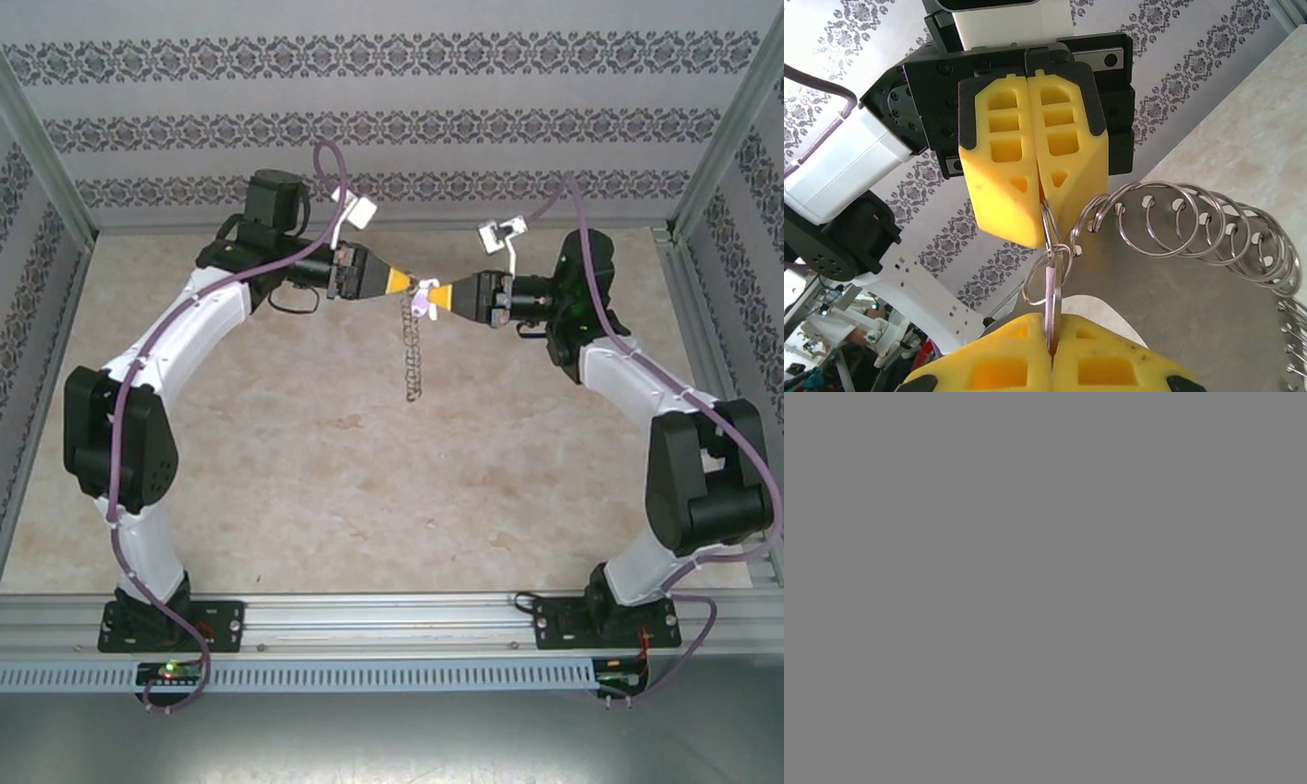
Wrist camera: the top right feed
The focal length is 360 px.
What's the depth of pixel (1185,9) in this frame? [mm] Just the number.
678
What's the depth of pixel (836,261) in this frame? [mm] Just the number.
401
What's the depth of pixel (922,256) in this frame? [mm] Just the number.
867
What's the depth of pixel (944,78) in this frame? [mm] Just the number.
159
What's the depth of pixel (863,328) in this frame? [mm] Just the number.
1409
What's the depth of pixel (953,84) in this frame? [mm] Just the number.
161
